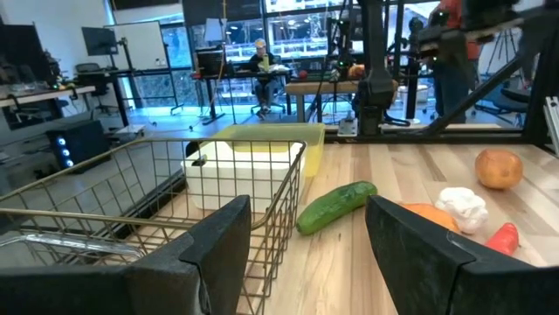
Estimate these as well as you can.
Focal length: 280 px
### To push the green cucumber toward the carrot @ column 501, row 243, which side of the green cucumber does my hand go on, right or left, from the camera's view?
left

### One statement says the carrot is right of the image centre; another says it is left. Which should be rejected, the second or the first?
the second

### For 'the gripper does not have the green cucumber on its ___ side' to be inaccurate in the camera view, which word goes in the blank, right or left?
right

